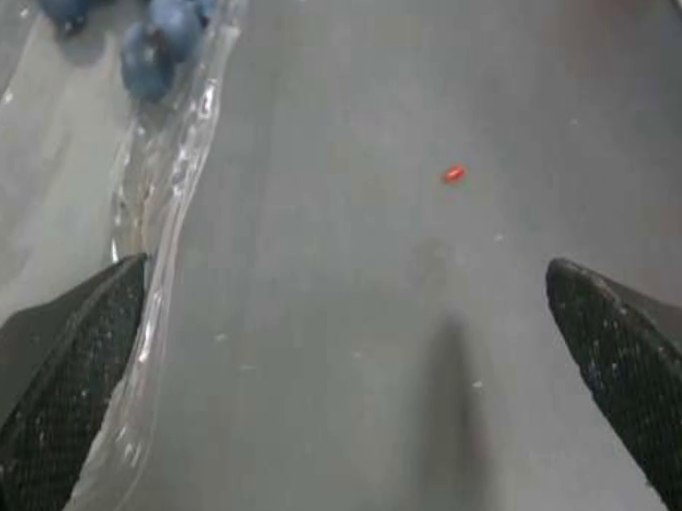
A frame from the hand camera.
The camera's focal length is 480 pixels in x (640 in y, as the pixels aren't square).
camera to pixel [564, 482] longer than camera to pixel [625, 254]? no
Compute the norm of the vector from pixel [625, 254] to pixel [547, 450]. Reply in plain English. Approximately 7 cm.
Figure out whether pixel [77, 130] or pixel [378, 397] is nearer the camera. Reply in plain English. Pixel [378, 397] is closest.
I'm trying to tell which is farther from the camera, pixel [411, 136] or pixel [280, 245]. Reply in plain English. Probably pixel [411, 136].
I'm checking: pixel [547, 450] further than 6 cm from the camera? yes
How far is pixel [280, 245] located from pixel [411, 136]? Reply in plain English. Roughly 7 cm in a straight line.
